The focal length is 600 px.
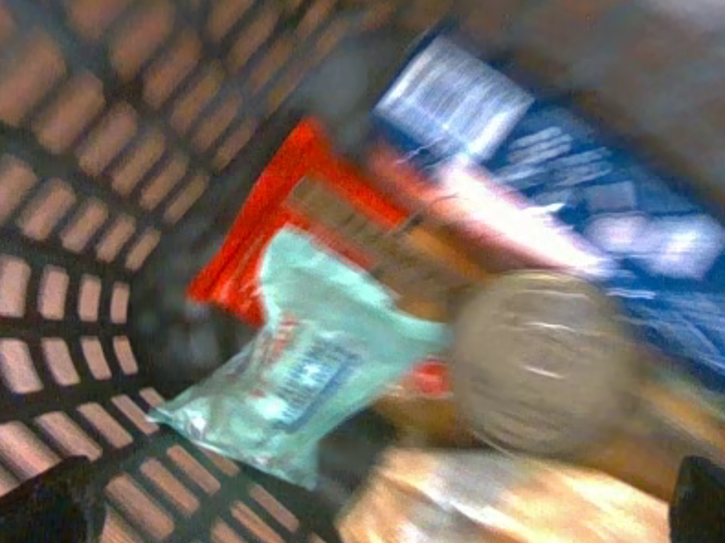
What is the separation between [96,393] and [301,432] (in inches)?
3.25

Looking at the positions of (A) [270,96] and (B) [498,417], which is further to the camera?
(A) [270,96]

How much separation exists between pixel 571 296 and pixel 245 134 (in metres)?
0.17

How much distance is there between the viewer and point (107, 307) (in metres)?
0.27

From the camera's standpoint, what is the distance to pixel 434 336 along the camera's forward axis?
0.806 feet

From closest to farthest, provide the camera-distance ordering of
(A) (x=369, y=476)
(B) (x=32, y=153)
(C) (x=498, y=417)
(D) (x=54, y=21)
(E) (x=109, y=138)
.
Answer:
(D) (x=54, y=21)
(B) (x=32, y=153)
(E) (x=109, y=138)
(C) (x=498, y=417)
(A) (x=369, y=476)

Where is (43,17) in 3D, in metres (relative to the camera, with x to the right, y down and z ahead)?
(-0.091, -0.073, 0.174)

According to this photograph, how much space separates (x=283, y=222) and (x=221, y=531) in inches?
5.21

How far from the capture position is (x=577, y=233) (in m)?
0.23

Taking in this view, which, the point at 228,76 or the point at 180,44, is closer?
the point at 180,44

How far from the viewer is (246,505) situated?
0.25 meters

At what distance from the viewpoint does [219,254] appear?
28.0 centimetres

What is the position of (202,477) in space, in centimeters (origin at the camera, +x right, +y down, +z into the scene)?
(-6.4, 8.4, 24.5)

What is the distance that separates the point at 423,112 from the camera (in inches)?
9.12

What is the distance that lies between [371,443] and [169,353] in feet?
0.35

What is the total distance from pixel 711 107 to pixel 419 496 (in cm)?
18.7

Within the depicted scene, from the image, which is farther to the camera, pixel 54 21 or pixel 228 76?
pixel 228 76

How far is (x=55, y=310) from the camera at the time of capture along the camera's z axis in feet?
0.77

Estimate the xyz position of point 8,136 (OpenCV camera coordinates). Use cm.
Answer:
(-11.0, -4.2, 19.0)

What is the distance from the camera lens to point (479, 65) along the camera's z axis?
0.23 m

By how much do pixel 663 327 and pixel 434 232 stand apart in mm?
105

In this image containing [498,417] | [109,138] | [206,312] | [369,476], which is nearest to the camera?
[109,138]

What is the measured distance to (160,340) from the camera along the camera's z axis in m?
0.29
